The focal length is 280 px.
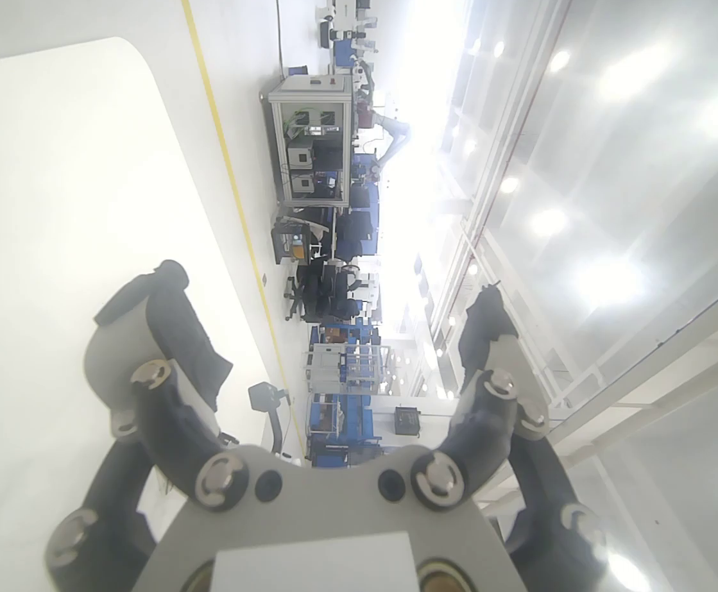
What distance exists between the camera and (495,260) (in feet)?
23.791

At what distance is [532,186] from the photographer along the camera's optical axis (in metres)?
6.107

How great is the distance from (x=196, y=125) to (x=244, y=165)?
74.5 cm

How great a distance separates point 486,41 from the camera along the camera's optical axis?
21.251 ft

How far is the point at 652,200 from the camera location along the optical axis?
4195mm

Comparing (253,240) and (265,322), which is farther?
(265,322)

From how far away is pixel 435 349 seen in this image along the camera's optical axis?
344.57 inches

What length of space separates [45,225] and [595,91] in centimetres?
696.5

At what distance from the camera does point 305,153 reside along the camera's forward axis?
314.1 cm

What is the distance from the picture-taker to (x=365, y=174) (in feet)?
12.562

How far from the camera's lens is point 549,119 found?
18.577 ft

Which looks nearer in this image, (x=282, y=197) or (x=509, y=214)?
(x=282, y=197)

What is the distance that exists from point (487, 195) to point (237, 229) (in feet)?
21.825

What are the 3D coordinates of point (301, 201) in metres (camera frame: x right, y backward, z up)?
(-0.733, -3.484, 1.192)

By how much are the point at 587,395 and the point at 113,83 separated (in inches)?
271.73

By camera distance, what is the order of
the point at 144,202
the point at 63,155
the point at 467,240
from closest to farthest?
the point at 63,155, the point at 144,202, the point at 467,240

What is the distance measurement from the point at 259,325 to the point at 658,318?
5279 millimetres

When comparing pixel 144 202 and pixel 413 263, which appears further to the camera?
pixel 413 263

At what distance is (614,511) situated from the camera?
4.875 metres

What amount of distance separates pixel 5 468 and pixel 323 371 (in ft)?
21.812

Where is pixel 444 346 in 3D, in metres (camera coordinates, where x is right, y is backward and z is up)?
(2.456, -8.723, -1.462)

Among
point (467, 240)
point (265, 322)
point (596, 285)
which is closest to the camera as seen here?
point (265, 322)

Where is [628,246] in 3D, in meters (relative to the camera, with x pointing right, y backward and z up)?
(3.945, -4.521, 0.749)
